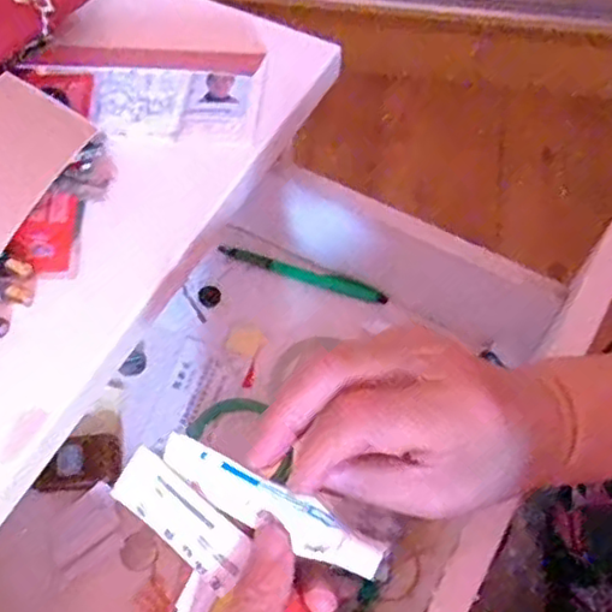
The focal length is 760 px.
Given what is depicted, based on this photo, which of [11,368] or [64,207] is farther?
[64,207]

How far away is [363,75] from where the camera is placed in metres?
1.186

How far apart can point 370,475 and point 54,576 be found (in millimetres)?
275

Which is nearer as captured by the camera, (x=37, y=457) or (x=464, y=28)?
(x=37, y=457)

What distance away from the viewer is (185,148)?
1.493 ft

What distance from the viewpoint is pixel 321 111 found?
1231mm

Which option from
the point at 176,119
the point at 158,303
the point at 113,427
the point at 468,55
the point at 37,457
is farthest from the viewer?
the point at 468,55

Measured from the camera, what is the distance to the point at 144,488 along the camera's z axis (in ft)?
0.986

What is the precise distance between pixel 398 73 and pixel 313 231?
0.678 meters

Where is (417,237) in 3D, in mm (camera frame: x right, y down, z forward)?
(75, -46, 530)

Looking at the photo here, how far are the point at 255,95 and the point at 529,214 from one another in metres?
0.800

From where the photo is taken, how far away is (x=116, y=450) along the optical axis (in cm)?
50.6

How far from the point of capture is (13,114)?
433 millimetres

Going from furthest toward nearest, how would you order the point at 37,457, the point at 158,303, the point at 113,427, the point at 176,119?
the point at 113,427
the point at 176,119
the point at 158,303
the point at 37,457

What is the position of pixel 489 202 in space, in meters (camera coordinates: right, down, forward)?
(0.282, -0.157, 1.215)

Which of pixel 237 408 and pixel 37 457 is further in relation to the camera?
pixel 237 408

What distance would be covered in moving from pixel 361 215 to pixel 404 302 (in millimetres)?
82

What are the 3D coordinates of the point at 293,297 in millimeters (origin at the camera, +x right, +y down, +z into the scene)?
(-10, -6, 584)

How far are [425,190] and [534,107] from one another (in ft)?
0.681

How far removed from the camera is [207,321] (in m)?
0.576

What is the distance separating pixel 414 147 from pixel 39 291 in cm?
91.6

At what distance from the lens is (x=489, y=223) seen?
122.3 cm

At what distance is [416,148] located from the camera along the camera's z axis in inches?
48.39
